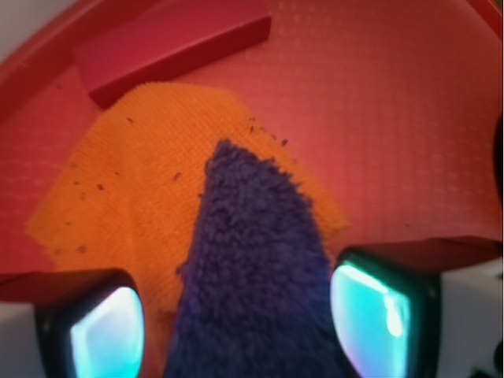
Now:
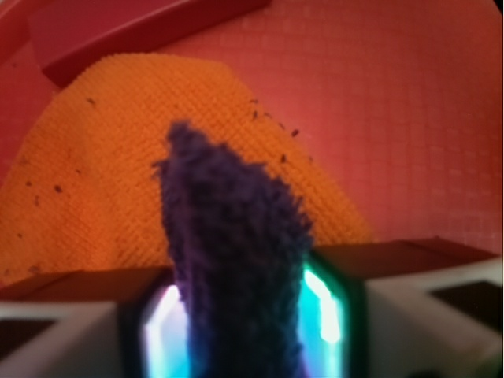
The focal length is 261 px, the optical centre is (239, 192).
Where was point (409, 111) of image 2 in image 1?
[382, 122]
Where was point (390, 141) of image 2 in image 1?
[366, 147]
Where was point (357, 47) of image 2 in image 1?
[338, 71]
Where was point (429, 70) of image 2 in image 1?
[401, 87]
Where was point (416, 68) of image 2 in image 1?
[389, 87]
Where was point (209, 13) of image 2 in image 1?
[219, 48]
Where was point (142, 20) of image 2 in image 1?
[166, 55]
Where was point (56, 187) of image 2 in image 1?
[99, 185]
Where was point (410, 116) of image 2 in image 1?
[383, 127]
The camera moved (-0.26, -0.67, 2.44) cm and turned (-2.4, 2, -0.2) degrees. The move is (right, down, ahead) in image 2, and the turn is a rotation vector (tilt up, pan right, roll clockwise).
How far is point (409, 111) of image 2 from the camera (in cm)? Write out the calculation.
Same point in image 1: (382, 122)
Lens distortion: too large to triangulate
Depth ≈ 10.0 cm
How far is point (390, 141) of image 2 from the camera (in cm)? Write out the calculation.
Same point in image 1: (366, 147)
Lens distortion: too large to triangulate
Depth ≈ 9.9 cm
